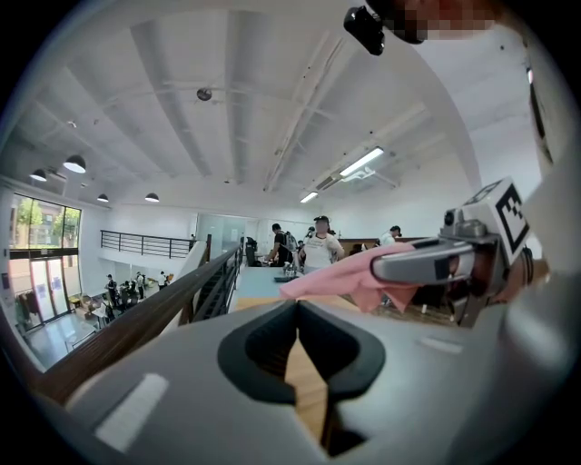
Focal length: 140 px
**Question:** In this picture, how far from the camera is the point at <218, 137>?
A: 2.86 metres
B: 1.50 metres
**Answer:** A

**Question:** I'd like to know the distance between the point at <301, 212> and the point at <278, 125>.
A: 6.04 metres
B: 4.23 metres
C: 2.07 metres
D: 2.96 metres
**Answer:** B

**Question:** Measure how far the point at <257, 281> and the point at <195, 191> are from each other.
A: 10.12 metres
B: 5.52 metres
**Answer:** B

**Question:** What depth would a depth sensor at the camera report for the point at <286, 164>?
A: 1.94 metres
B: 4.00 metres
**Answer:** B

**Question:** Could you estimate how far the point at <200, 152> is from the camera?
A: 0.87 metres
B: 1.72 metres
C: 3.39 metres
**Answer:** C

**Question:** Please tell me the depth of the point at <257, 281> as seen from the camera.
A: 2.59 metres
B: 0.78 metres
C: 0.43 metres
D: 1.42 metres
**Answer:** D

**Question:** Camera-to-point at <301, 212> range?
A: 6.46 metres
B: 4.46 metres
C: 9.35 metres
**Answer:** A

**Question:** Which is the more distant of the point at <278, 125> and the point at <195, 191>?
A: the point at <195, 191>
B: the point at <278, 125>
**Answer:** A

